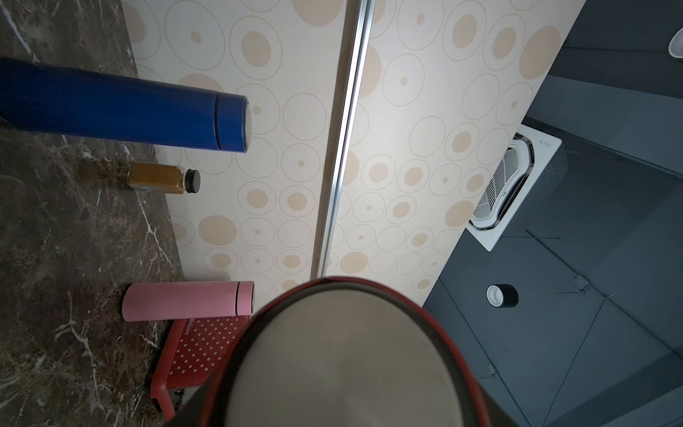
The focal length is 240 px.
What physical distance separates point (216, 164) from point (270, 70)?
25.5 cm

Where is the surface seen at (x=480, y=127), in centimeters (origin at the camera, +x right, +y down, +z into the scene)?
(39.9, -22.5, 67.2)

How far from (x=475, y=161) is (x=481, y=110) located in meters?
0.143

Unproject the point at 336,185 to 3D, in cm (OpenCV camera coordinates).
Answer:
(-0.6, -7.0, 65.5)

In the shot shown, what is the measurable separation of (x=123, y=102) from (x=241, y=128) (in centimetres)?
11.3

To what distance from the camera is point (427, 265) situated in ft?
3.104

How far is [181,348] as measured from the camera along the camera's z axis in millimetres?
573

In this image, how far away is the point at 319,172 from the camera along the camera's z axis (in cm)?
66.6

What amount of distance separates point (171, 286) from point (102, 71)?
0.344 m

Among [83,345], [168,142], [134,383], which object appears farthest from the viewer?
[134,383]

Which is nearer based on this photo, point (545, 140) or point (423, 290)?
point (423, 290)

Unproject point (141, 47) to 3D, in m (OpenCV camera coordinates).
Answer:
(-0.376, -0.295, 0.455)

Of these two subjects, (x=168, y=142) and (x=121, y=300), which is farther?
(x=121, y=300)

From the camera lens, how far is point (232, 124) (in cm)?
27.0

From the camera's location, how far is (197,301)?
45.1cm

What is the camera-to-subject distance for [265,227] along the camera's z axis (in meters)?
0.732

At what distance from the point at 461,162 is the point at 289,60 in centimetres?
54.6

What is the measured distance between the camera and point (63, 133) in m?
0.257

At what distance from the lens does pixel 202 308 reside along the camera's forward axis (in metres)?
0.453

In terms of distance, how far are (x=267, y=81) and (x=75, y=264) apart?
44.3 cm

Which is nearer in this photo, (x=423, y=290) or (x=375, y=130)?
(x=375, y=130)

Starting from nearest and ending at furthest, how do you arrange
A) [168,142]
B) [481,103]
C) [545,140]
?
[168,142] → [481,103] → [545,140]

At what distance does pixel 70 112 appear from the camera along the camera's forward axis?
23.7 cm
